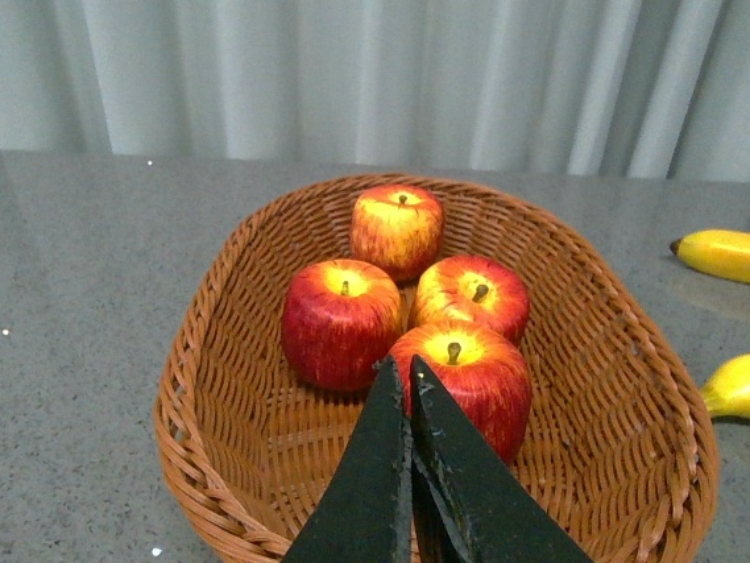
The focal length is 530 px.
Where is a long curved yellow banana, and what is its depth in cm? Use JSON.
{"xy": [728, 253], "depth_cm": 42.5}
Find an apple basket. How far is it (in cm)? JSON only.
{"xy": [618, 451], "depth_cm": 23.5}
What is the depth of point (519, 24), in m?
0.564
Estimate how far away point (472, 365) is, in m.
0.218
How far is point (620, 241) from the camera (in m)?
0.492
